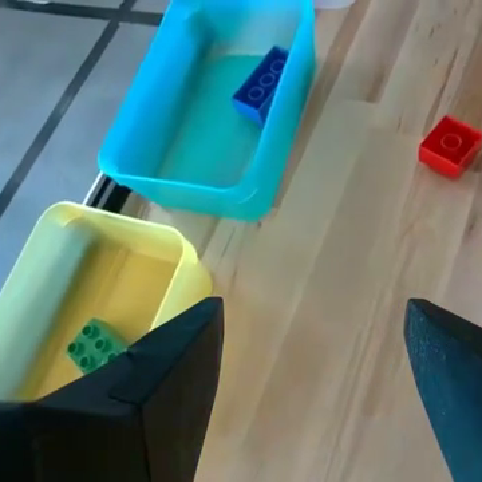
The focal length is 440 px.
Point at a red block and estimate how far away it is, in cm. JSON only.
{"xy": [450, 146], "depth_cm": 30.3}
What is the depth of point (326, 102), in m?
0.367
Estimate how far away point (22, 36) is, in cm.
210.5
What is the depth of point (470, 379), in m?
0.079
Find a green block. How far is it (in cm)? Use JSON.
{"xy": [97, 346], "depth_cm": 31.1}
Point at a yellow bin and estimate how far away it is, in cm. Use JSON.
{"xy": [109, 267], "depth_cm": 35.6}
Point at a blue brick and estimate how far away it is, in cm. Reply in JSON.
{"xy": [255, 95], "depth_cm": 35.4}
